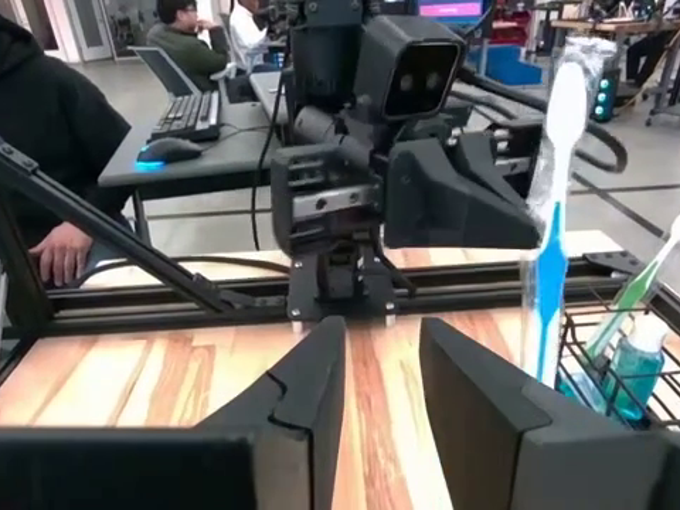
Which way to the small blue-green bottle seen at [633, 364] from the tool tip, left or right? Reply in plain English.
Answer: To center on the small blue-green bottle seen at [633, 364], the arm must translate right.
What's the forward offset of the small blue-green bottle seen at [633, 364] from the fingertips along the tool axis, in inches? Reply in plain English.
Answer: Looking down the gripper's axis, the fingertips are behind the small blue-green bottle seen at [633, 364] by 8.0 in.
